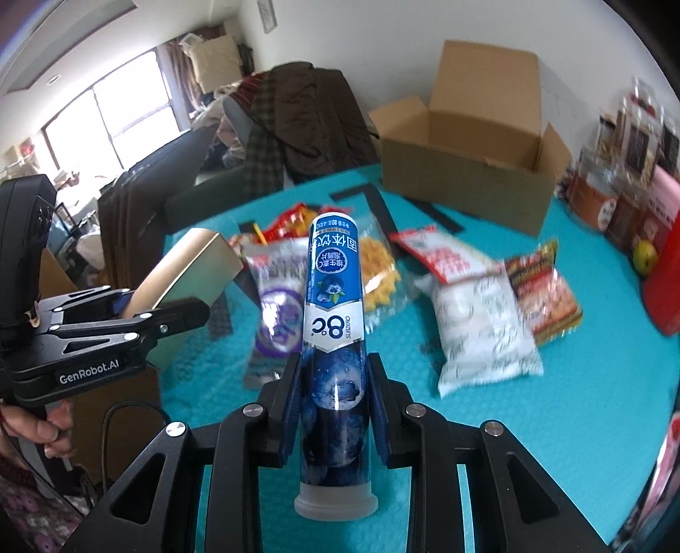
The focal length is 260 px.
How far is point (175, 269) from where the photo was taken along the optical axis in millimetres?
152

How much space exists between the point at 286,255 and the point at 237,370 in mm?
106

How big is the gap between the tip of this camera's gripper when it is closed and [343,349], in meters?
0.03

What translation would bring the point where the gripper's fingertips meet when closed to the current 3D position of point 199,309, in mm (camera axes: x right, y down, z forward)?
(-84, -25, 16)

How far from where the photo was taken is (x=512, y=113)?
319mm

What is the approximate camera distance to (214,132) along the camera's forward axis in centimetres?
100.1

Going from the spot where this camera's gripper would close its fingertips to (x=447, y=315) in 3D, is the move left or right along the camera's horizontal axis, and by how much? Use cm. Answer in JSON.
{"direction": "right", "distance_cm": 7.8}

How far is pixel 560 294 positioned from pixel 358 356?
18.5 cm

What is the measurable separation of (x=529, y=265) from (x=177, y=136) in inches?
54.26

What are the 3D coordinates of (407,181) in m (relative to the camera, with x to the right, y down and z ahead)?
(0.097, -0.147, 0.322)

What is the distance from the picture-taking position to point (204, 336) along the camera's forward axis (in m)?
0.23

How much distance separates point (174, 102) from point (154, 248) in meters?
2.77

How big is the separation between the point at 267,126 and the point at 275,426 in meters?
0.84

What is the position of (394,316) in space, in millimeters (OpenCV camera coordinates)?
(51, 22, 220)

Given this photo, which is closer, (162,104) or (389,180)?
(389,180)

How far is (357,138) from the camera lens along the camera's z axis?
2.739 ft

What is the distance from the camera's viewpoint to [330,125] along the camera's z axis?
0.77 metres

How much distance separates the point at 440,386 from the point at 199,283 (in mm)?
178

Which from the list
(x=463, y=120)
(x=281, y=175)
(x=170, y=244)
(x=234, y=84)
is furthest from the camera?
(x=234, y=84)

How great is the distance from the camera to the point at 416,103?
1.229ft

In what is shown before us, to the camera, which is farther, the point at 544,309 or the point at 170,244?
the point at 170,244

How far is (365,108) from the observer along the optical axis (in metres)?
0.93

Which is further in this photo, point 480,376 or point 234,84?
point 234,84

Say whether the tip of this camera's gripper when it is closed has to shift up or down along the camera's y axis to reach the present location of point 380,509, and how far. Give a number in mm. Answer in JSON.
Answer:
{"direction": "down", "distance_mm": 103}

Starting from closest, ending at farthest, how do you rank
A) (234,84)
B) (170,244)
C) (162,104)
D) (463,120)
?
1. (170,244)
2. (463,120)
3. (234,84)
4. (162,104)

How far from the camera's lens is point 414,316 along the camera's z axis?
0.22m

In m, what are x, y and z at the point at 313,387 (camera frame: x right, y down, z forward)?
(-0.009, 0.038, 0.097)
